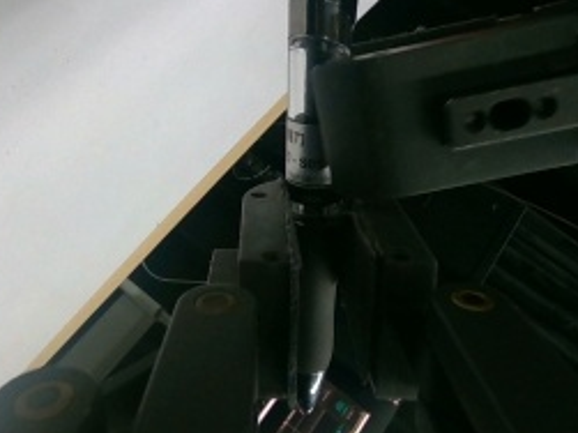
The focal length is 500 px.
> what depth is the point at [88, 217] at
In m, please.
Roughly 0.35 meters from the viewpoint.
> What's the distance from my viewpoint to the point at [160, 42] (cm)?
29 centimeters.
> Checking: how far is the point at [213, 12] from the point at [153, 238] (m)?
They're about 0.28 meters apart.
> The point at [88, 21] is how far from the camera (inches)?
The depth is 9 inches.
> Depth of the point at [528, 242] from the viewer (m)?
Roughly 2.24 meters.
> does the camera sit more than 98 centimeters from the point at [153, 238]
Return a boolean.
False
